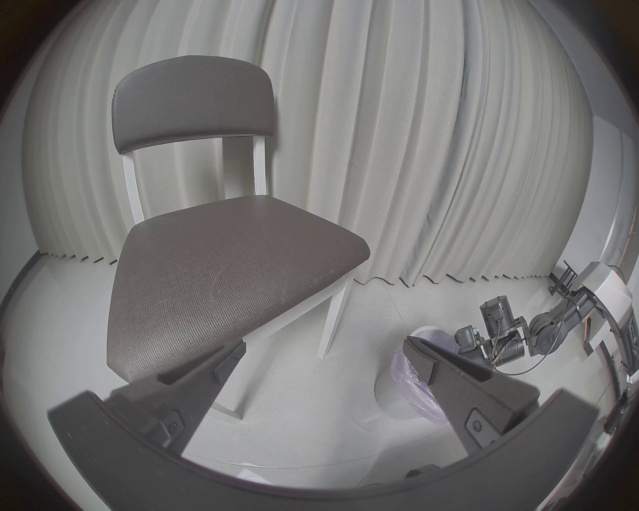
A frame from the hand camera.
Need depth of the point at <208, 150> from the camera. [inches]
20.1 in.
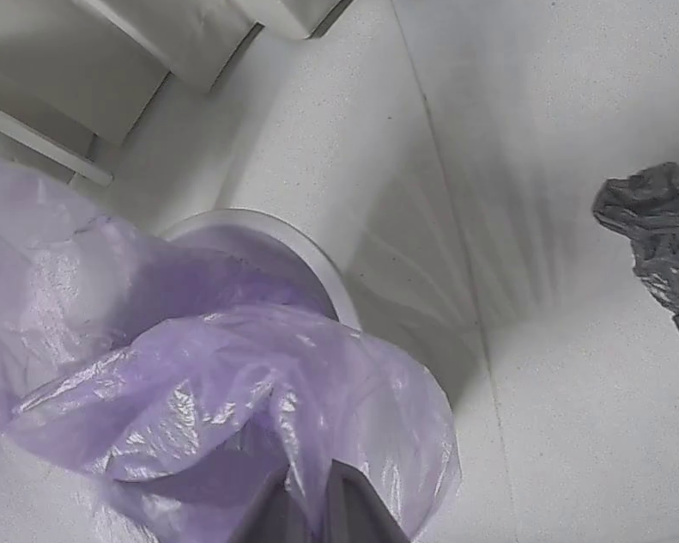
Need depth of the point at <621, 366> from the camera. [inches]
13.7 in.
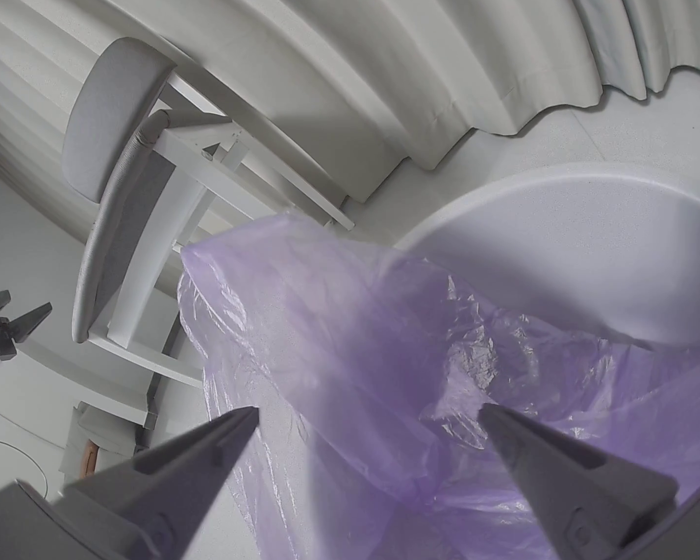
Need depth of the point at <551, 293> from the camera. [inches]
5.7 in.
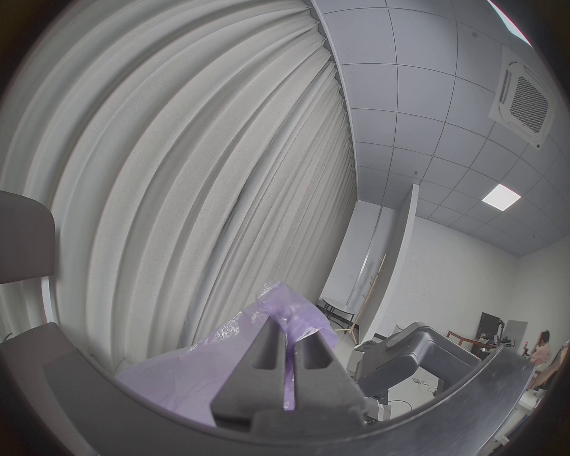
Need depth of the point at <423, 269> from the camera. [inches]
98.2 in.
